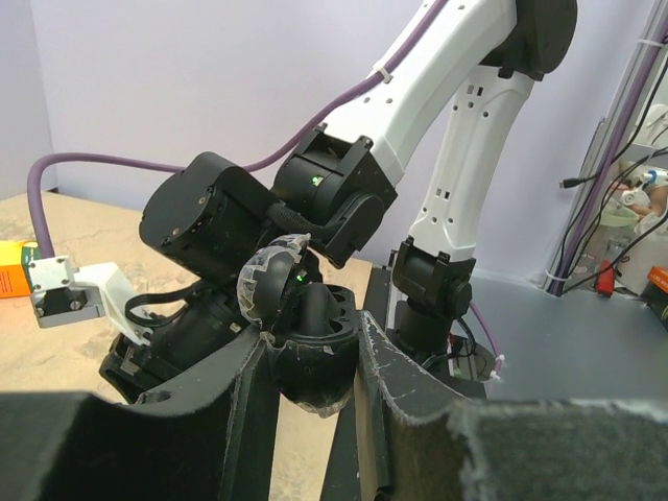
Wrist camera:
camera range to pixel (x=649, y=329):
67.1 centimetres
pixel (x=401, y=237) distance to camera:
78.8 centimetres
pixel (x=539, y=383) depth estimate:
50.3 centimetres
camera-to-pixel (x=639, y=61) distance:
58.6 centimetres
